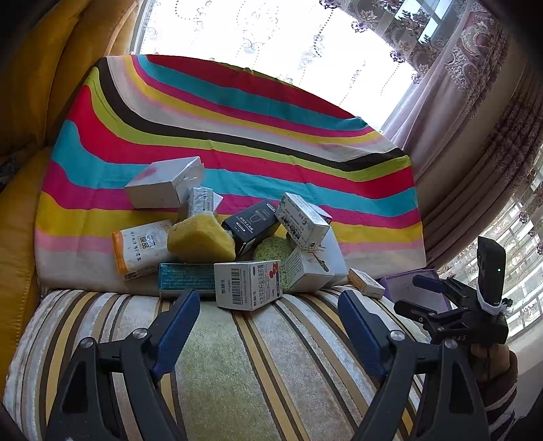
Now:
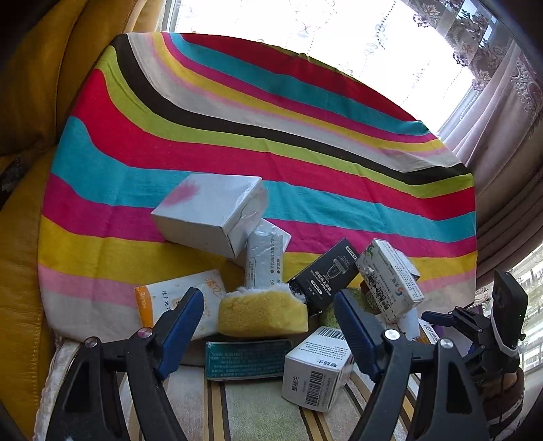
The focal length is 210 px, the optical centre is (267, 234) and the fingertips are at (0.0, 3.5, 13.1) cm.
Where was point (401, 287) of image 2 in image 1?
[305, 217]
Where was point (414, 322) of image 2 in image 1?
[337, 258]
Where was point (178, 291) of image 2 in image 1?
[142, 231]
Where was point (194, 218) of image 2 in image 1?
[153, 181]
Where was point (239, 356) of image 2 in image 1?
[183, 273]
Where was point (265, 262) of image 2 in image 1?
[199, 204]
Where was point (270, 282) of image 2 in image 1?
[201, 212]
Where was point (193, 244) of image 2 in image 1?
[153, 203]
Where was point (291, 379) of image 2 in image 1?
[220, 283]
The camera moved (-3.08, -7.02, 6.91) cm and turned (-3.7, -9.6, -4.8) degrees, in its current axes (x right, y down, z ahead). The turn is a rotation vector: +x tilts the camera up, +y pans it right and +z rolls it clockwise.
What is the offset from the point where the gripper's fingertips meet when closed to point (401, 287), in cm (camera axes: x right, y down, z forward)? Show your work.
Match in image 1: (305, 217)
Lens distortion: too large to triangulate
Estimated depth ≈ 14.3 cm
Right of the camera ≈ 11.0 cm
Down from the camera ≈ 4.3 cm
Offset = (right, down, depth) − fingertips = (11.0, 4.3, 14.3) − (0.0, 3.5, 13.1) = (11.0, 0.8, 1.2) cm
Is that point where the fingertips would close? no
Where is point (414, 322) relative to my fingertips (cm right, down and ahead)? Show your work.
Match in image 1: (337, 258)
Lens distortion: too large to triangulate
Estimated depth ≈ 17.9 cm
Right of the camera ≈ 16.7 cm
Down from the camera ≈ 9.9 cm
Offset = (right, down, depth) − fingertips = (16.7, 9.9, 17.9) − (0.0, 3.5, 13.1) = (16.7, 6.4, 4.8) cm
Is that point where the fingertips would close? no
